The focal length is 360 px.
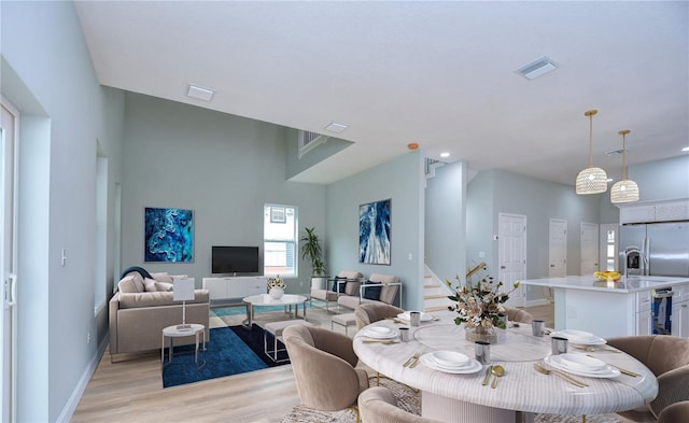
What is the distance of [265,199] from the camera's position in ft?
28.6

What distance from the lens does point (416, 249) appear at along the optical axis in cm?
616

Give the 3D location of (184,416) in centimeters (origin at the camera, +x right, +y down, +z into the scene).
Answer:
(-121, 155, 270)

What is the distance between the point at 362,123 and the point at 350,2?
2.54 meters

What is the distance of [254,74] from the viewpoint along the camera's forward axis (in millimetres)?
3621

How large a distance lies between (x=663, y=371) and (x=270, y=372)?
315cm

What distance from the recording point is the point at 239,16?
266 centimetres

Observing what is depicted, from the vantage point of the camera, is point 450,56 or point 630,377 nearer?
point 630,377

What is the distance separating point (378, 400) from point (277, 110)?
3.99 m

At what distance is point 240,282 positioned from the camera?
787 centimetres

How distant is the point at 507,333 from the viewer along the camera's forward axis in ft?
7.34

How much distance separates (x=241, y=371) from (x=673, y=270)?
284 inches

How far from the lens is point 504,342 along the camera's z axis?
2.02 m

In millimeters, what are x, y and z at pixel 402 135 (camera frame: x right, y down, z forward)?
(878, -1165, 5438)

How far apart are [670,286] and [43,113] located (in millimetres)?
6294

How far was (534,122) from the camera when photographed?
4.66 metres

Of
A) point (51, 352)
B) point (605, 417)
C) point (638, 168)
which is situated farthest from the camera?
point (638, 168)

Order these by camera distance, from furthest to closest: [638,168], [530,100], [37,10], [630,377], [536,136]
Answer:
[638,168], [536,136], [530,100], [37,10], [630,377]

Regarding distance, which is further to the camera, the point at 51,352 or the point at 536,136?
the point at 536,136

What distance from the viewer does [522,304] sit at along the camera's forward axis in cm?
791

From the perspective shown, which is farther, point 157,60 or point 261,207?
point 261,207

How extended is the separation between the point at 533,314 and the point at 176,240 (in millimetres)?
7437

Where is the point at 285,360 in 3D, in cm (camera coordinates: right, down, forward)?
(-67, 169, 406)
